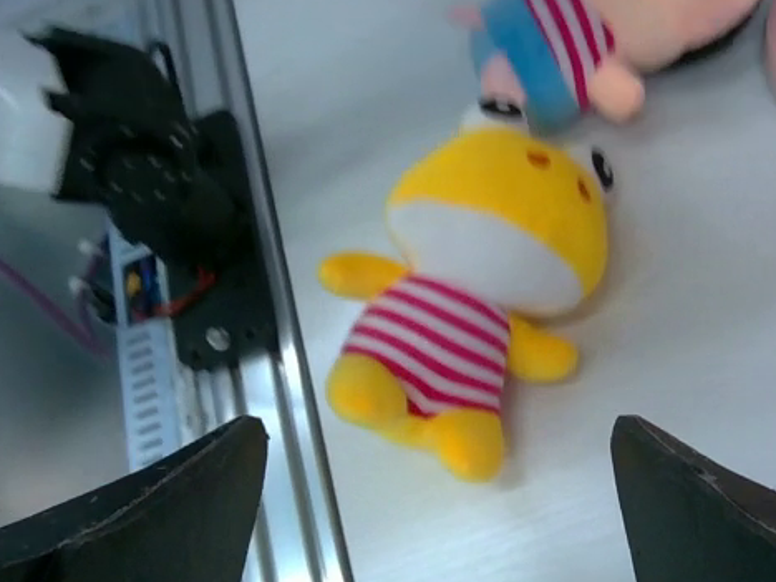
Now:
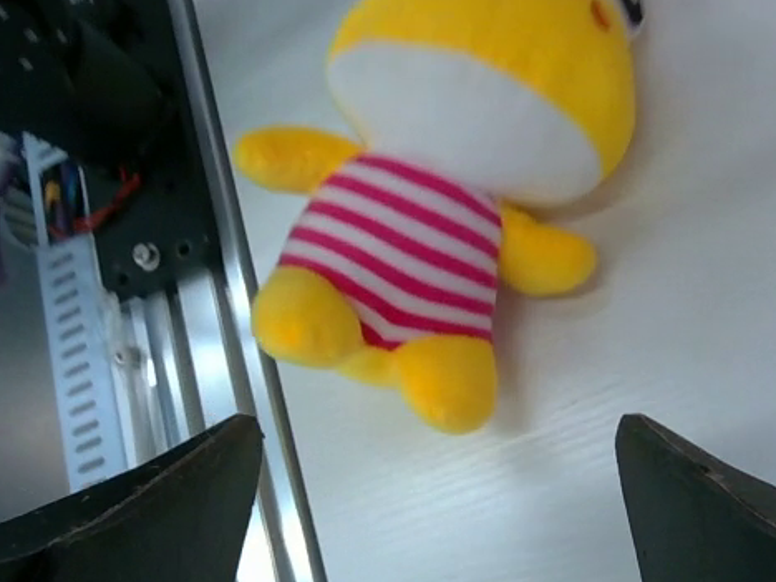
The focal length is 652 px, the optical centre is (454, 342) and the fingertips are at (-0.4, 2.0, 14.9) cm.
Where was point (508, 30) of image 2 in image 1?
[522, 200]
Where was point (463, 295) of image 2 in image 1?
[481, 380]
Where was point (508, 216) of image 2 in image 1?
[515, 323]
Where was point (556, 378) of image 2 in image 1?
[547, 445]
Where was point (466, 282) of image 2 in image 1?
[483, 371]
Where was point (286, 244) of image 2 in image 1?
[349, 337]
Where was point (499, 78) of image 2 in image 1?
[516, 231]
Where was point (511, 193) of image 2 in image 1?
[518, 307]
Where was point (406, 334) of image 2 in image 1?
[439, 407]
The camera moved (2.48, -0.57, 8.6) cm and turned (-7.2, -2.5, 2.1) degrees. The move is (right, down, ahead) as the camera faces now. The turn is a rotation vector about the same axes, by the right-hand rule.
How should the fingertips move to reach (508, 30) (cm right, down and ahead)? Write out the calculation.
In image 1: (522, 200)
Lens distortion: small
Without the rotation = (522, 200) rotated by (7.2, 2.5, -2.1) degrees = (547, 107)
Parallax in y = 107 - 30 = 77 px
Pixels from centre = 107 - 342 = -235 px
Depth = (focal length * move down - pixels from centre * move ahead) / parallax = (652 * (-0.57) - (-235) * 8.6) / 77 = (-371.64 - (-2021)) / 77 = 1649.36 / 77 = 21.4 cm
Right of the camera = (x - centre x) * depth / focal length = (508 - 454) * 21.4 / 652 = 1.8 cm
Down from the camera = (y - centre y) * depth / focal length = (30 - 342) * 21.4 / 652 = -10.2 cm
Offset = (right, down, depth) - fingertips = (1.8, -10.2, 21.4) - (-0.4, 2.0, 14.9) = (2.2, -12.2, 6.5) cm
If I closed now, would that point be between the fingertips? no
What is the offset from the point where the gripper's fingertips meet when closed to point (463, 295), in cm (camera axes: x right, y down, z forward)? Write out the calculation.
In image 1: (481, 380)
Lens distortion: small
Without the rotation = (481, 380) rotated by (7.2, 2.5, -2.1) degrees = (510, 296)
Parallax in x = 510 - 463 = 47 px
Pixels from centre = 510 - 454 = 56 px
Depth = (focal length * move right - pixels from centre * move ahead) / parallax = (652 * 2.48 - 56 * 8.6) / 47 = (1616.96 - 481.6) / 47 = 1135.36 / 47 = 24.2 cm
Right of the camera = (x - centre x) * depth / focal length = (463 - 454) * 24.2 / 652 = 0.3 cm
Down from the camera = (y - centre y) * depth / focal length = (295 - 342) * 24.2 / 652 = -1.7 cm
Offset = (right, down, depth) - fingertips = (0.3, -1.7, 24.2) - (-0.4, 2.0, 14.9) = (0.7, -3.7, 9.3) cm
If I closed now, would that point be between the fingertips? no
